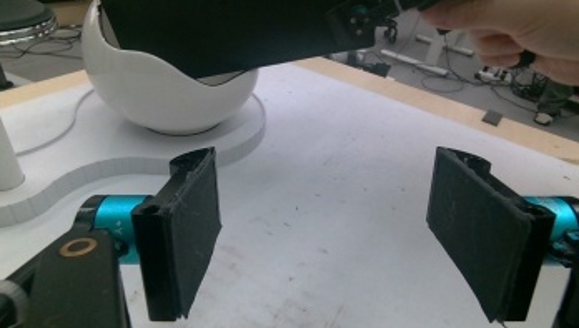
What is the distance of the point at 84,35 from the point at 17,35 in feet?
2.635

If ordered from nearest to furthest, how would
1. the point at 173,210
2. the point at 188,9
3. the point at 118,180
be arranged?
the point at 173,210 < the point at 188,9 < the point at 118,180

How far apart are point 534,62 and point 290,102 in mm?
232

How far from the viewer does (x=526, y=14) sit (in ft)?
0.693

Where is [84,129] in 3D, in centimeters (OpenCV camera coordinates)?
(-16.6, -2.8, 29.2)

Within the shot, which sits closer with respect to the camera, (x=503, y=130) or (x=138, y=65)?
(x=138, y=65)

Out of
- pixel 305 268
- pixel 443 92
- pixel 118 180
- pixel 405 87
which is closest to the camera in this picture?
pixel 305 268

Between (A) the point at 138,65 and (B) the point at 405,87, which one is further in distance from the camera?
(B) the point at 405,87

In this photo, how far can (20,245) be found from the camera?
20.9cm

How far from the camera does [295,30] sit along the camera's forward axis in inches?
9.90

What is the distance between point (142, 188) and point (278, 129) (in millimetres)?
144

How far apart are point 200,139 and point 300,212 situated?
0.106 metres

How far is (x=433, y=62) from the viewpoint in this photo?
96.82 inches

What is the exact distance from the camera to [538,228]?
0.069 metres

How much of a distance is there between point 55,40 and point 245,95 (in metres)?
2.363

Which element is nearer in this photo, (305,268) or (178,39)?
(305,268)

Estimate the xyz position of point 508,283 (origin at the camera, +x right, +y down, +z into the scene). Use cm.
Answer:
(4.6, 2.5, 7.4)

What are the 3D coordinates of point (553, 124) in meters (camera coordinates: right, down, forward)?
(1.544, -0.234, 2.087)

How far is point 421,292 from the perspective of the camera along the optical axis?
0.217 m

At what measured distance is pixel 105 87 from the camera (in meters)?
0.258

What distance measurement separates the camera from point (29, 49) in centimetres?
199.8

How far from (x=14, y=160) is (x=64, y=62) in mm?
2038

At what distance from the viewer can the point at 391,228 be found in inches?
10.20
